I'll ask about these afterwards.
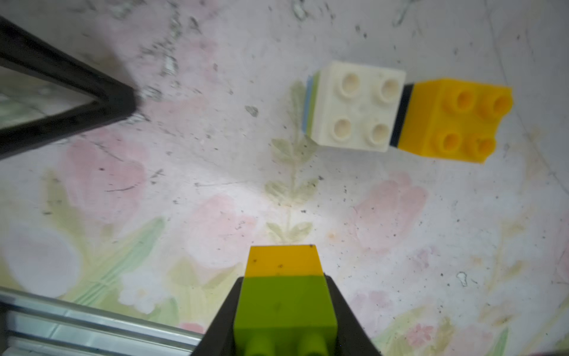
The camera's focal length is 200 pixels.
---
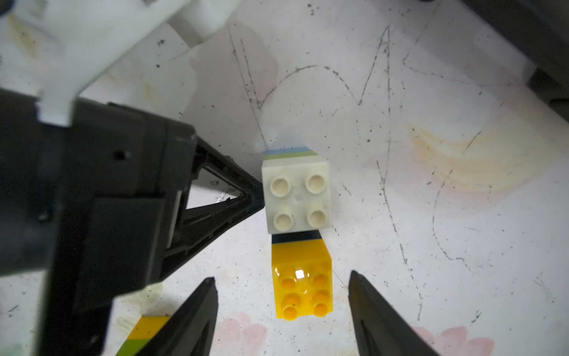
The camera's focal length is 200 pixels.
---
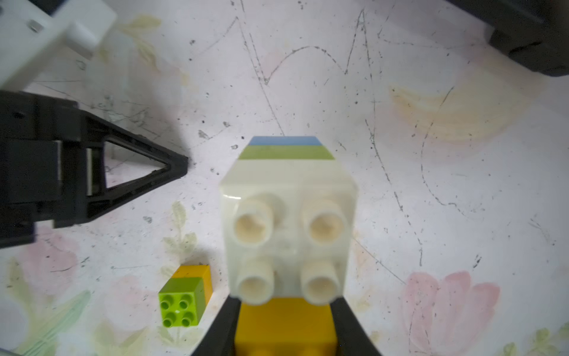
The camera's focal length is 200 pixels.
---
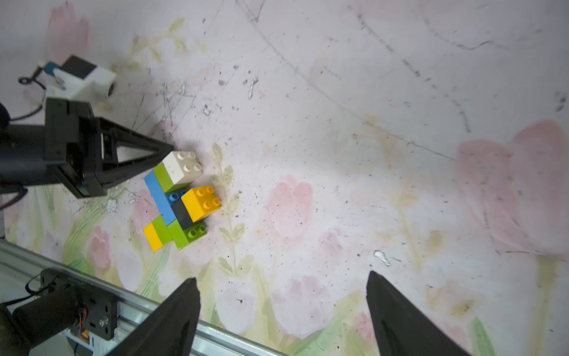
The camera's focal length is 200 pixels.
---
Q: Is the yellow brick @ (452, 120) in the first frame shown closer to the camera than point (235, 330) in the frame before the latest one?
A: nope
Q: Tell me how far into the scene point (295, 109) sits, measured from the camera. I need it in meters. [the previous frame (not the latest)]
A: 0.184 metres
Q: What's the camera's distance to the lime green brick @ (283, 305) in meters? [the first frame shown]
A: 0.068 metres
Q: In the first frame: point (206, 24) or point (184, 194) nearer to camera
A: point (206, 24)
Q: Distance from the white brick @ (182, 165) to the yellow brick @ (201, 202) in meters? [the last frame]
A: 0.049 metres
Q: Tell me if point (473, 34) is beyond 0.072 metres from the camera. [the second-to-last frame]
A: yep
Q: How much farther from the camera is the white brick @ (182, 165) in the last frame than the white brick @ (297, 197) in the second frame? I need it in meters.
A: 0.143 metres
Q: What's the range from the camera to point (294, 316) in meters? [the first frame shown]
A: 0.064 metres
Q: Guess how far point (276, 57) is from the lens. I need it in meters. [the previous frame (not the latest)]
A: 0.178 metres
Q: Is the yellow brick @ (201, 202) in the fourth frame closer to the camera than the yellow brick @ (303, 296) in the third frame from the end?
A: nope
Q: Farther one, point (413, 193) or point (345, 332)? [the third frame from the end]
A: point (345, 332)
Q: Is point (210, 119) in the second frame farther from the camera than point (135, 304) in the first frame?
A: nope
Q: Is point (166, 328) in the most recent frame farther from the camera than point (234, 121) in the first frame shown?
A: nope
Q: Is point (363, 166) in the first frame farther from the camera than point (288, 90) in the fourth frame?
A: nope
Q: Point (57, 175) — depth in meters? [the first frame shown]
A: 0.145 metres
